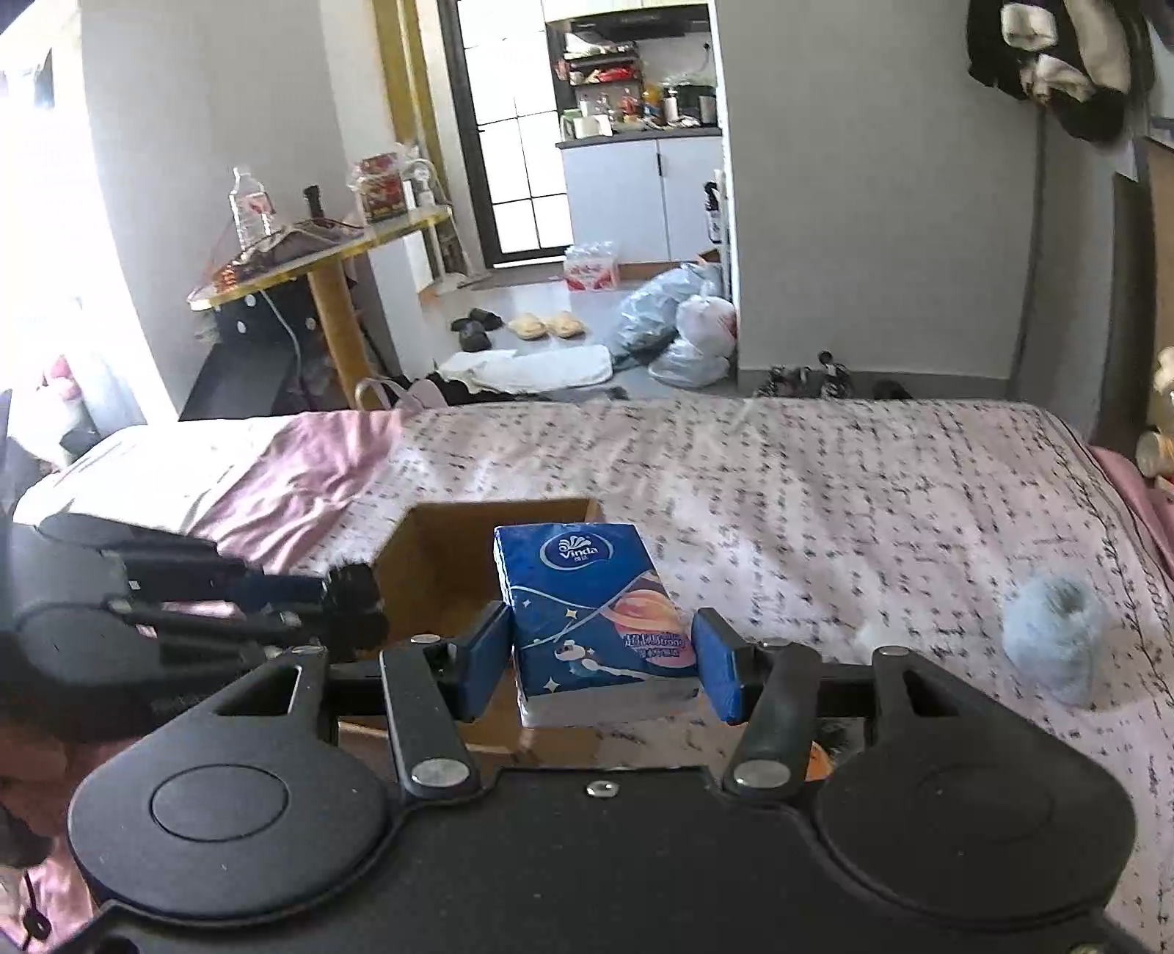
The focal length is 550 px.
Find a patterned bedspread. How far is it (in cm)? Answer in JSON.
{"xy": [813, 521], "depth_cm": 48.2}
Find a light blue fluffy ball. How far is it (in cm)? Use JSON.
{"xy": [1054, 627], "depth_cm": 27.5}
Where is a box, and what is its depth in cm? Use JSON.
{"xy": [434, 571], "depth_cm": 44.1}
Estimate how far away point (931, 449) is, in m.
0.531
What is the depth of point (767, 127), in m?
1.178
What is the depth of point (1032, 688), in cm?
29.5
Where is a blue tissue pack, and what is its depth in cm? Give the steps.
Pixel: (601, 637)
Edges: (513, 633), (673, 606)
Size in pixels = sqrt((673 - 513)^2 + (633 - 606)^2) = 162 px
Real size: about 4.2 cm
Distance from the camera = focal length * real size / size in pixels = 550 * 4.2 / 162 = 14.3 cm
